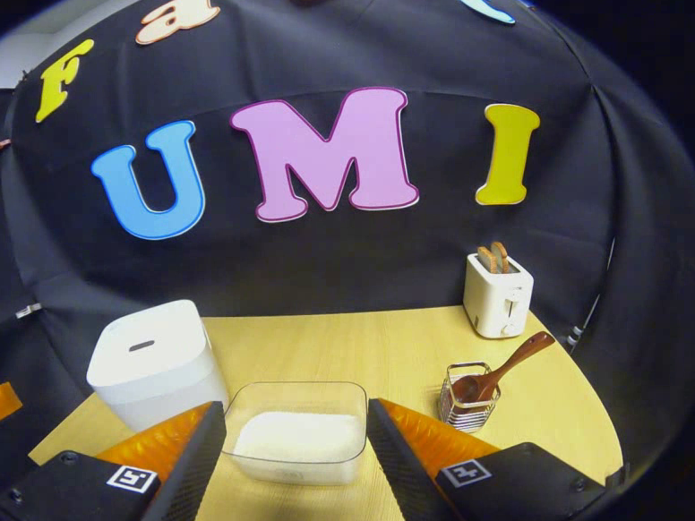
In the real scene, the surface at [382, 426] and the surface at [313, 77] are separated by 24 inches, point to point.
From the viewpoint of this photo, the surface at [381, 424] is 4 inches away.
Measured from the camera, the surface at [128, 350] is 13 inches away.
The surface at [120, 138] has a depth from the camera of 18 inches.
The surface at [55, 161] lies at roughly 16 inches from the camera.
